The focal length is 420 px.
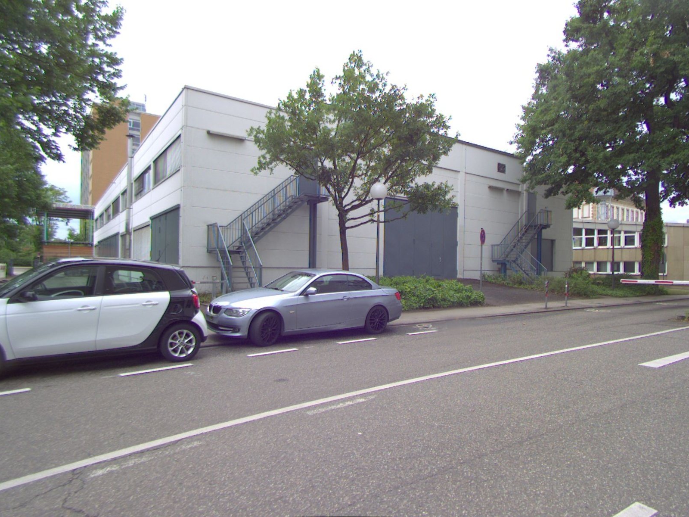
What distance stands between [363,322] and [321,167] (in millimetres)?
5436

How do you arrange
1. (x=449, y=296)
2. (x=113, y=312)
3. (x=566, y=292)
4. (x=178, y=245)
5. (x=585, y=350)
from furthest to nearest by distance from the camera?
(x=566, y=292) > (x=178, y=245) > (x=449, y=296) > (x=585, y=350) > (x=113, y=312)

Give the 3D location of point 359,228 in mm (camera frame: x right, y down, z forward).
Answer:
(785, -1463, 21457)

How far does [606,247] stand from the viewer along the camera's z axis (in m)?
42.3

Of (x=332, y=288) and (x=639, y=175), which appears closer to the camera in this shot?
(x=332, y=288)

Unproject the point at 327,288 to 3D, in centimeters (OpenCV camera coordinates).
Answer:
(-37, 60, 903)

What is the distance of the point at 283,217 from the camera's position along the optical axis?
1887 centimetres

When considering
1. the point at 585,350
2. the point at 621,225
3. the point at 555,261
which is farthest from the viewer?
the point at 621,225

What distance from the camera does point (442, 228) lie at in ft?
82.2

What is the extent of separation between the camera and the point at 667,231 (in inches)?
1501

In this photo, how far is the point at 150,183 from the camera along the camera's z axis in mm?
20969

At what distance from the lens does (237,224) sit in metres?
17.7

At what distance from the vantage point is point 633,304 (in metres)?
16.4

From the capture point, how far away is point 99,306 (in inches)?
235

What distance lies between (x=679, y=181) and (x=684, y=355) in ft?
80.8

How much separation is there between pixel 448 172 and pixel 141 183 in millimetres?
17873

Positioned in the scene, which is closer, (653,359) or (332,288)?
(653,359)

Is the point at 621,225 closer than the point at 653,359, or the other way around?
the point at 653,359

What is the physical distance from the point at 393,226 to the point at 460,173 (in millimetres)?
6193

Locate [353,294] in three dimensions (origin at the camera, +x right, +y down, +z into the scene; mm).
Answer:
(198, 752, 9253)

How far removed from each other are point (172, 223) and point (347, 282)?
10.3 m

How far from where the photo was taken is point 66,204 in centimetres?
7226

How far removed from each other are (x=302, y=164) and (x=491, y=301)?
28.1ft
